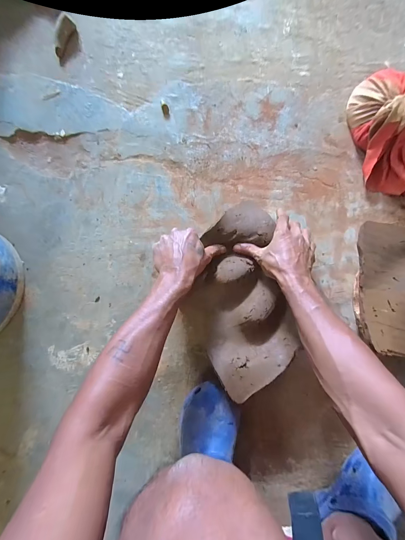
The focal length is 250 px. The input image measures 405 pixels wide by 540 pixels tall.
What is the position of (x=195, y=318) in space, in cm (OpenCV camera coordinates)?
(-1.5, 10.3, 52.1)

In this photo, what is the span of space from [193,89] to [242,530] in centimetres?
73.3

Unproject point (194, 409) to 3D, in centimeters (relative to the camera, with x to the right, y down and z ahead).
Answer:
(-1.5, 26.6, 47.3)

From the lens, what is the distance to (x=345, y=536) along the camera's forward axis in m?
0.395

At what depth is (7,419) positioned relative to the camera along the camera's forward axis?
528 mm

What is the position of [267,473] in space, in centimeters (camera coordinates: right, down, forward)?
(13.2, 41.4, 50.5)

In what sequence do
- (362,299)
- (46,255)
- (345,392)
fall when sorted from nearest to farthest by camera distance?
(345,392), (362,299), (46,255)

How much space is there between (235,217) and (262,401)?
0.393 meters

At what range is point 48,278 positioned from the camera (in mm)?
538

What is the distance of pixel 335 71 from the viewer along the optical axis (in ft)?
1.961

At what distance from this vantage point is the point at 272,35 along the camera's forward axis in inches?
24.01

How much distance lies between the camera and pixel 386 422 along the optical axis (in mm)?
274

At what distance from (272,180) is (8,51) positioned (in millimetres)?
718

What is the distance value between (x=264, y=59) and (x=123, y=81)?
0.346 metres

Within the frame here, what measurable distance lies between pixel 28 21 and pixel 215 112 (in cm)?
52.1

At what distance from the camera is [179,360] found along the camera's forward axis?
53.3 cm

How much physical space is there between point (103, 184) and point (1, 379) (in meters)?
0.475

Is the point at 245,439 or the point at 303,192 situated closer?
the point at 245,439

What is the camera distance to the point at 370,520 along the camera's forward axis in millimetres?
396

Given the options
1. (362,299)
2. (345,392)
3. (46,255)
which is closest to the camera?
(345,392)

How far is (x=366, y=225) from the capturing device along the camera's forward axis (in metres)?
0.486

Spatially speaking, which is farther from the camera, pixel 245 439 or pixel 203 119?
pixel 203 119

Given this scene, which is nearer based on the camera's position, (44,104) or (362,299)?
(362,299)
